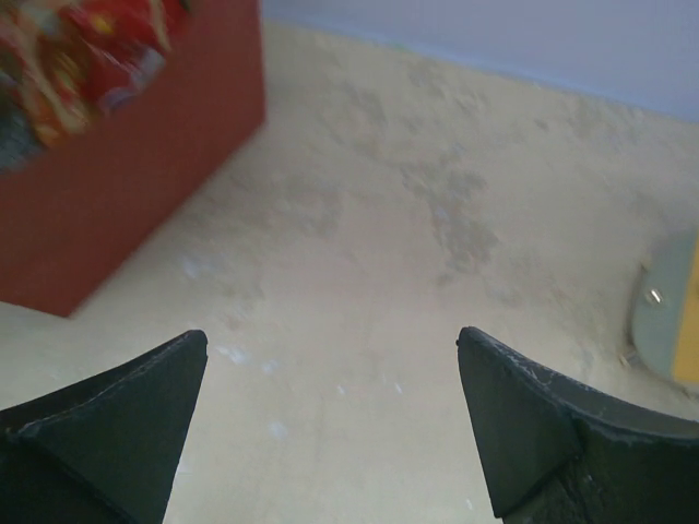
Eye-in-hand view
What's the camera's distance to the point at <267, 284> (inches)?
I'd say 19.6 inches.
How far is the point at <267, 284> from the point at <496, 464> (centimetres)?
41.3 centimetres or so.
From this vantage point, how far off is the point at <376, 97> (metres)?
I'd say 0.584 metres.
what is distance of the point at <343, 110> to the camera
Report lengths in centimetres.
About 56.7 centimetres.
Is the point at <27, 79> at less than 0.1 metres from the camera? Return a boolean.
False
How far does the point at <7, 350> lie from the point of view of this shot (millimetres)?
Its depth is about 420 millimetres.
